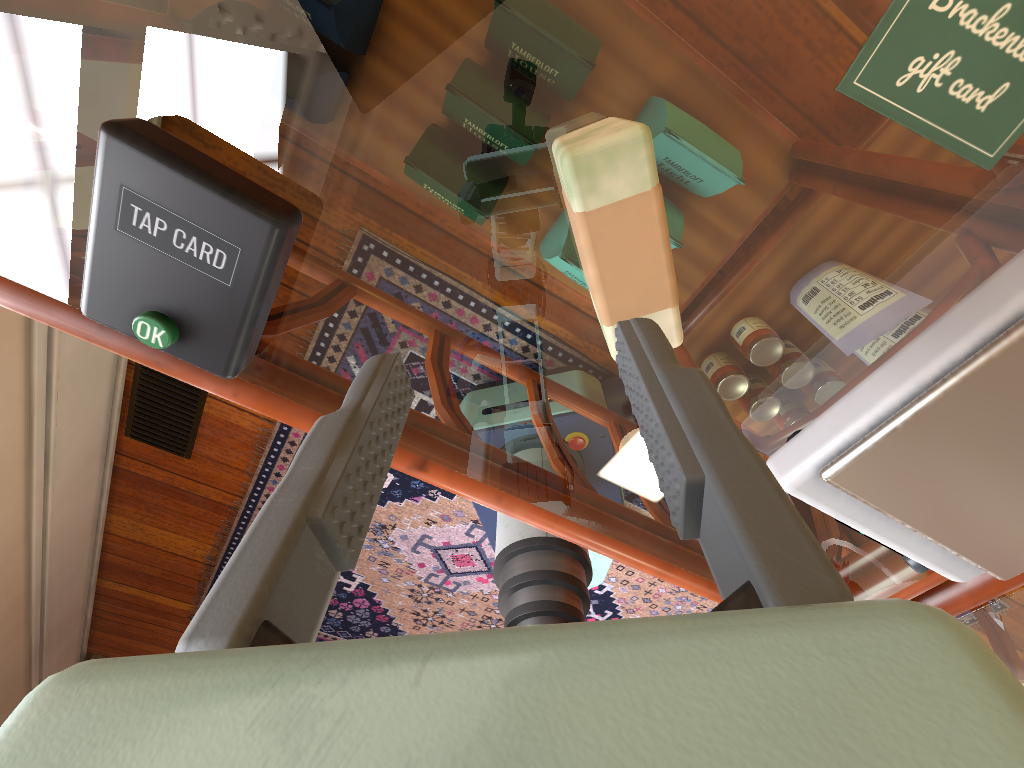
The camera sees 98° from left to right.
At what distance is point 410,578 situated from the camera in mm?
1552

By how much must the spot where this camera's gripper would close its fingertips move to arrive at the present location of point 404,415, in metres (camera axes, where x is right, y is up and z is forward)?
(-0.030, -0.019, -0.009)

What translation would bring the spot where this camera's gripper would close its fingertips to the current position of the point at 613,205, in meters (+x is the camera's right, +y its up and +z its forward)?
(0.035, 0.051, 0.018)

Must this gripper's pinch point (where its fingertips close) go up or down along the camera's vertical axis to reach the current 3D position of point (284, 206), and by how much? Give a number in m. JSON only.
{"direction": "up", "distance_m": 0.069}

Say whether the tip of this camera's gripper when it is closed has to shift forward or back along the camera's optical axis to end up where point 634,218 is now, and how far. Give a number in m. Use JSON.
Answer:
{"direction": "forward", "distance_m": 0.020}

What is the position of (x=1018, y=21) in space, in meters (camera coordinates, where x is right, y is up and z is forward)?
(0.193, 0.138, 0.170)

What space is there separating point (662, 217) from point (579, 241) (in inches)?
1.17

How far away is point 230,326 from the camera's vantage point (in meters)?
0.218

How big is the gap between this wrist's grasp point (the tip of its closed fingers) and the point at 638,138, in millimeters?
79

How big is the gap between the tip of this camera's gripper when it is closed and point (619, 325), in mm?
33

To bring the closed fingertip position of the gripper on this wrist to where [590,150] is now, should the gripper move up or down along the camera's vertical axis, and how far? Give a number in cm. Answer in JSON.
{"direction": "up", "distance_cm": 6.5}

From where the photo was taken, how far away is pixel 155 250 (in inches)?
7.78

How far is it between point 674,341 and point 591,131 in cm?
8.6

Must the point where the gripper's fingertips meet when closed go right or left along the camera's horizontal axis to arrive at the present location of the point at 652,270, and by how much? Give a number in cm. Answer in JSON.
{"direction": "right", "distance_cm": 5.2}

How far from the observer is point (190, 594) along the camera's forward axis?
163.3 centimetres

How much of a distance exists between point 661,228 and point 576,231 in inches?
1.20

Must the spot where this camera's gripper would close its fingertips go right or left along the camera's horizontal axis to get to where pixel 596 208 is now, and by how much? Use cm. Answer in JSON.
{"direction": "right", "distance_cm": 3.0}

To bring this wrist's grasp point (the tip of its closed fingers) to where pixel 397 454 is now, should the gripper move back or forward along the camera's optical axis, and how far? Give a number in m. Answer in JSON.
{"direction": "forward", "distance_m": 0.162}

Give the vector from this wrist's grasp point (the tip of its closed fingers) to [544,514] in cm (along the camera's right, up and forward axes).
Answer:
(2.4, -10.6, 19.3)

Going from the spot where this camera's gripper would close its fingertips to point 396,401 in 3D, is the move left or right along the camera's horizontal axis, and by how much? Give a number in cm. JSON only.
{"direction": "left", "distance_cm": 3.0}
